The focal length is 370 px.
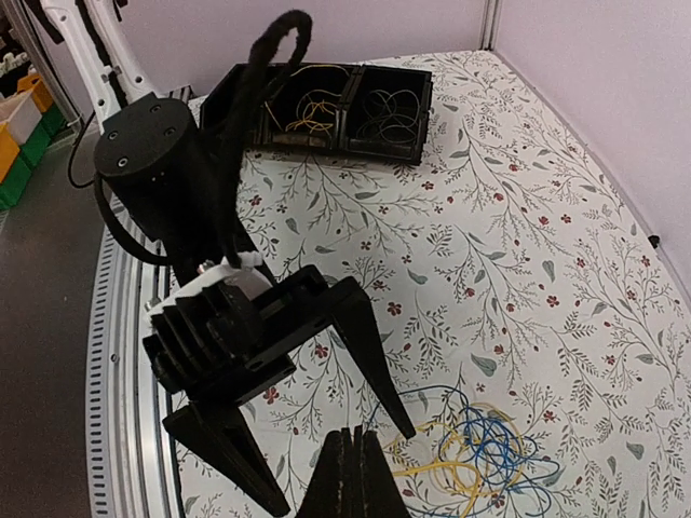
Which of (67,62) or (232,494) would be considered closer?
(232,494)

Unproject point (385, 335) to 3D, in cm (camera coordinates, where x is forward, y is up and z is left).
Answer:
(40.0, -8.7, -4.3)

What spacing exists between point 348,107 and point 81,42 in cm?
36.9

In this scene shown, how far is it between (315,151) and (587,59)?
0.515m

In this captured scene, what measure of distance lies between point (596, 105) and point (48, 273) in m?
0.992

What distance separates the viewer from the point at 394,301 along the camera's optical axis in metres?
0.421

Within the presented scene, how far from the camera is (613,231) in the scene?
1.481 feet

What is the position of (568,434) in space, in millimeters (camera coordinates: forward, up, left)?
(319, -194, -241)

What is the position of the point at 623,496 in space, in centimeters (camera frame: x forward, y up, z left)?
(26.7, -26.8, -30.8)

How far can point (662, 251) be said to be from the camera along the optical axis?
429mm

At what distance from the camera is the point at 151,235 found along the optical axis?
0.189m

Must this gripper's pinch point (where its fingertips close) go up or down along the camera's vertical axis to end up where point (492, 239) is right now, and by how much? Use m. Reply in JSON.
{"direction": "up", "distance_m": 0.075}

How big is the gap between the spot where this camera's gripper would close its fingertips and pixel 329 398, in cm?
29.1

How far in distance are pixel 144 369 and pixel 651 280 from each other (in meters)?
0.696

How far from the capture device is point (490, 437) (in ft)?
1.082

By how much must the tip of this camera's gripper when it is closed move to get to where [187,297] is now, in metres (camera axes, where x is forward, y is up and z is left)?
(0.015, 0.039, 0.051)

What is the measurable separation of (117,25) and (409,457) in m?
0.469

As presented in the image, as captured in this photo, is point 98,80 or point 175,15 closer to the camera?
point 98,80

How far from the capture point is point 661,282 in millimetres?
399

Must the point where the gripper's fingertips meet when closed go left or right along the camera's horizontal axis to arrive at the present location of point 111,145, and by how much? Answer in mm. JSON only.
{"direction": "left", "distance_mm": 119}

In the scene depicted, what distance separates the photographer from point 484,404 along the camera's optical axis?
1.147ft

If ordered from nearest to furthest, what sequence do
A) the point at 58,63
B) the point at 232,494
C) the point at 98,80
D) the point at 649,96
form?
the point at 98,80 < the point at 232,494 < the point at 649,96 < the point at 58,63

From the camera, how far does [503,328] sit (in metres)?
0.393

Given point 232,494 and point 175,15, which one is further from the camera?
point 175,15

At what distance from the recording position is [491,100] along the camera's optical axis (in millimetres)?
623

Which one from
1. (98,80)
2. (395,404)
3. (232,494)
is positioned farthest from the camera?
(232,494)

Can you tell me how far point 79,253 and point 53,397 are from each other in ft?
0.782
